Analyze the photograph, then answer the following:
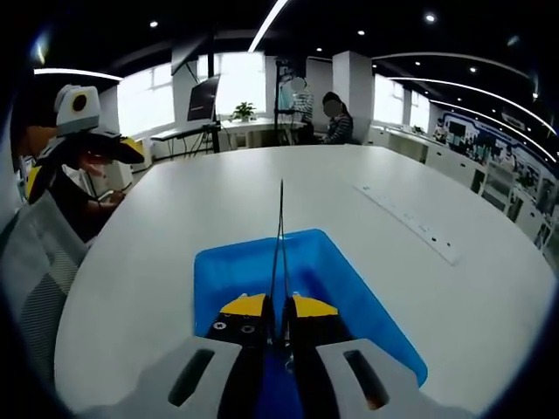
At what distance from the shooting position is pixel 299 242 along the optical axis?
17.5 centimetres

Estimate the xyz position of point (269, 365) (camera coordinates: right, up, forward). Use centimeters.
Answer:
(-0.9, -11.8, 10.7)

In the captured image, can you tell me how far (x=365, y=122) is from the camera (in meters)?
1.918

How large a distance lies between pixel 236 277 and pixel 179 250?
0.111 meters

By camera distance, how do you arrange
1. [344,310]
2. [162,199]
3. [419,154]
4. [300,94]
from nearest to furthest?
[344,310], [162,199], [300,94], [419,154]

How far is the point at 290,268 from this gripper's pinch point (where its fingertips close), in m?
0.061

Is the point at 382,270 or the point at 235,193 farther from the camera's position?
the point at 235,193

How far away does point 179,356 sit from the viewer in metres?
0.045

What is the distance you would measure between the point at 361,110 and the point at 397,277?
4408mm

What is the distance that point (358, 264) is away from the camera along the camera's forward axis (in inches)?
7.95

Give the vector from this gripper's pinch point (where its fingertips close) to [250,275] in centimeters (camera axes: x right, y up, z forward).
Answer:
(-3.4, 0.1, 4.6)

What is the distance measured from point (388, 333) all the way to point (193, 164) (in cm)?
66.3

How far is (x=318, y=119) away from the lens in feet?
13.285

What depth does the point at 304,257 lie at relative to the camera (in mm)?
183

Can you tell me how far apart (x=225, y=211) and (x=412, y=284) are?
0.985ft

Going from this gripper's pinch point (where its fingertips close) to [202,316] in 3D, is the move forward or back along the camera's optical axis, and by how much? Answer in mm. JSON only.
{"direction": "back", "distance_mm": 21}

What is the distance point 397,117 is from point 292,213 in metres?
6.139

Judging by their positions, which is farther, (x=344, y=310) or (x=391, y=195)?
(x=391, y=195)

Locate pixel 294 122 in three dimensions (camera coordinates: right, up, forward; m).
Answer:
(0.178, 1.140, 2.125)

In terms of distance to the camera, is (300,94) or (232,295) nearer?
(232,295)

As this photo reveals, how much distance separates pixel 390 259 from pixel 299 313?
0.180m

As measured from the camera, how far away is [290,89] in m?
1.572

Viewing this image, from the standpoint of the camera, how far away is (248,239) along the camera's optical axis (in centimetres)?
24.5

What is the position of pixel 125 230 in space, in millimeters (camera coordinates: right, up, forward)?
(-289, -32, 253)

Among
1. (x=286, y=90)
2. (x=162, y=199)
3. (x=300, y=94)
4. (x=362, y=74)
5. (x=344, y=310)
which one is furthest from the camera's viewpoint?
(x=362, y=74)

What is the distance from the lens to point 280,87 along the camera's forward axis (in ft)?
5.230

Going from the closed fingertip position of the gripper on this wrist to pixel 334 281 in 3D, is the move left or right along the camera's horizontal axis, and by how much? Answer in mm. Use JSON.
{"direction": "right", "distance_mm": 44}
